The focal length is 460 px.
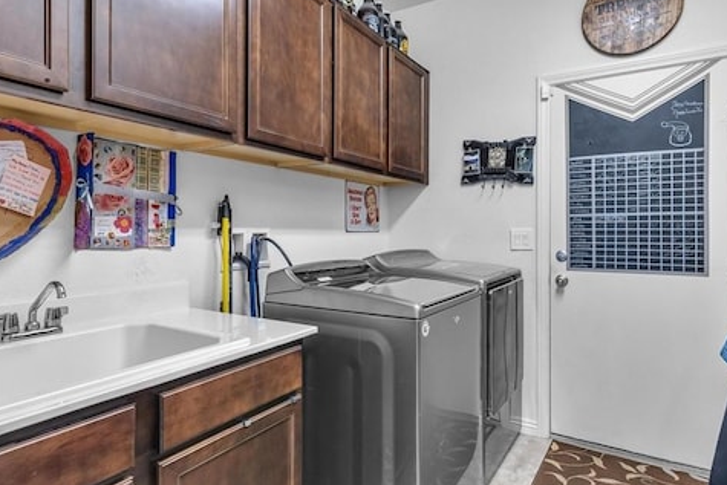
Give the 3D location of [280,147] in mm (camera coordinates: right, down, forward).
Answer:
(-323, -372, 1762)

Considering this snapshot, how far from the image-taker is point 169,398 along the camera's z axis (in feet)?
3.42

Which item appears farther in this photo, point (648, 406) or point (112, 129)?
point (648, 406)

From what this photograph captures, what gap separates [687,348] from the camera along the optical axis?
2370 mm

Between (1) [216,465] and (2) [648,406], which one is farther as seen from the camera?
(2) [648,406]

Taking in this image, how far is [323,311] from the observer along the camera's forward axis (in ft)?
5.80

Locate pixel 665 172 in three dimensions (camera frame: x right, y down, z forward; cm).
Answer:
(157, -37, 239)

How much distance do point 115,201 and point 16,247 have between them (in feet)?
1.07

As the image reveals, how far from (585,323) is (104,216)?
2436 millimetres

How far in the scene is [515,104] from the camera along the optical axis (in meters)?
2.74

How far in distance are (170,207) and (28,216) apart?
0.47m

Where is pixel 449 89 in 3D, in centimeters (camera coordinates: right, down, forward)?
(56, -100, 295)

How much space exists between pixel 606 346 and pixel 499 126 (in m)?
1.40

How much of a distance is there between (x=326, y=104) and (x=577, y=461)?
2.24m

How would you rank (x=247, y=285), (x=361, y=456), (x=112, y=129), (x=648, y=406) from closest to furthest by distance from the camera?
(x=112, y=129)
(x=361, y=456)
(x=247, y=285)
(x=648, y=406)

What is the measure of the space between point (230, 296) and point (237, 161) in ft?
1.97

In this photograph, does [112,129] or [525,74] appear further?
[525,74]

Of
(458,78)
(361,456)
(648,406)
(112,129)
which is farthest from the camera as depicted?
(458,78)

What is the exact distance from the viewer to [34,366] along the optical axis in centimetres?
123

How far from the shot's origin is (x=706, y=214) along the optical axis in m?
2.31

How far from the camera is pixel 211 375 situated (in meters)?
1.15

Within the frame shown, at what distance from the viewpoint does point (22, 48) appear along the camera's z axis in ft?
3.32

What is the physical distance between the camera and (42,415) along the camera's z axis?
808mm
